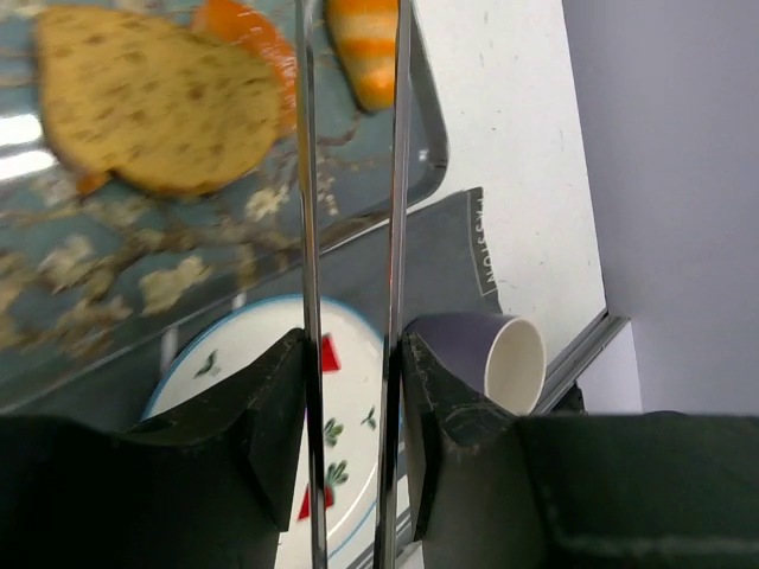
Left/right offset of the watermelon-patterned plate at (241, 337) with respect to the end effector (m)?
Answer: 0.080 metres to the left
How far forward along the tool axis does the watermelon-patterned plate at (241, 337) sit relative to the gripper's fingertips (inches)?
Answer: ~3.4 inches
